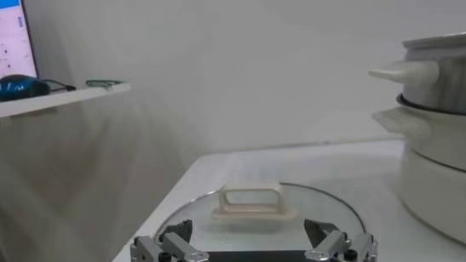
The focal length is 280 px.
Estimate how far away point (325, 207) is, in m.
0.41
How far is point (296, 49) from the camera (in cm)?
63.3
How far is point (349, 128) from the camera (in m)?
0.67
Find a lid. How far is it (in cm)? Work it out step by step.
Location: (236, 231)
Endpoints: (167, 219), (357, 215)
Span in pixels = √((357 - 167)² + (219 - 215)²) = 190 px
Actual span ≈ 28.3 cm
Depth = focal length × actual span / span in pixels = 280 × 28.3 / 190 = 41.7 cm
